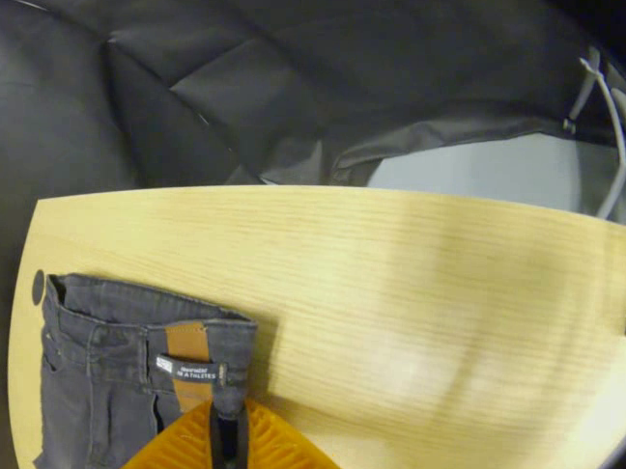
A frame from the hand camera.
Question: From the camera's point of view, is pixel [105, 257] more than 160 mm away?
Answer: Yep

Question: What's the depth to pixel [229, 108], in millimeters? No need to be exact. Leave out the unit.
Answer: 714

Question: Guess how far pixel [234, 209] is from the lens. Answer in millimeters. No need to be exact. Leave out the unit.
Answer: 175

